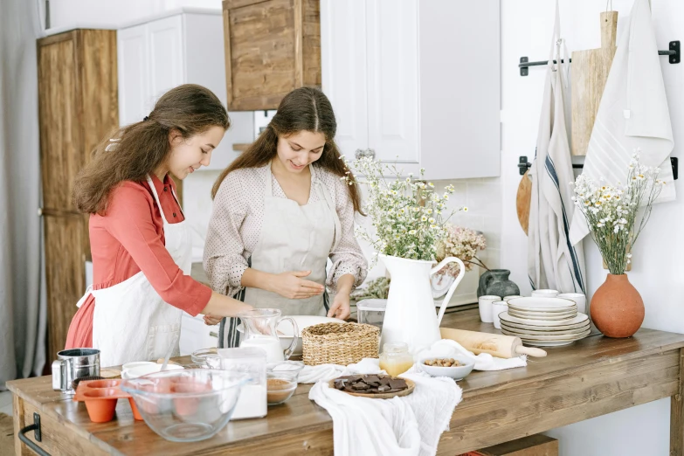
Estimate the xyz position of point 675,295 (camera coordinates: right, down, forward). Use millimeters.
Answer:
(1200, 243, 2875)

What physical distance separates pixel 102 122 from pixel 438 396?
3812 millimetres

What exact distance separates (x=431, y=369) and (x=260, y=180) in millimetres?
1035

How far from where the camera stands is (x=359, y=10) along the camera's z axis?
3.39 metres

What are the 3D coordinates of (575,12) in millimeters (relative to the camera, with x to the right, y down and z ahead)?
(893, -825, 3062)

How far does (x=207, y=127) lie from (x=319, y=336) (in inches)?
28.3

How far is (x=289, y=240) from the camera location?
9.25 feet

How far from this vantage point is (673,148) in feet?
9.27

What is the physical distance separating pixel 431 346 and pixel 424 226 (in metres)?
0.35

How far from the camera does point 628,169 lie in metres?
2.77

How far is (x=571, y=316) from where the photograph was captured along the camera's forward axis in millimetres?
2588

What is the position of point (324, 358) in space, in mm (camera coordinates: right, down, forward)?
(-49, 363, 2223)

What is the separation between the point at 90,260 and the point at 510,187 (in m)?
2.93

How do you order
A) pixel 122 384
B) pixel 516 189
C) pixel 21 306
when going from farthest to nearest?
pixel 21 306, pixel 516 189, pixel 122 384

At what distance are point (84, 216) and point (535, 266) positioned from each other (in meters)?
3.12

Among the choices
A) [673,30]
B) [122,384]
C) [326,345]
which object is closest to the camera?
[122,384]

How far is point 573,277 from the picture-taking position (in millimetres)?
3027

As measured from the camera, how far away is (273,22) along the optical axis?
12.2 ft

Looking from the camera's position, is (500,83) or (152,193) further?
(500,83)

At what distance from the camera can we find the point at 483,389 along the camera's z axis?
2.11 metres

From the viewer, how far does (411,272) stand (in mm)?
2299

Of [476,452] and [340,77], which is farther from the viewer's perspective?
[340,77]
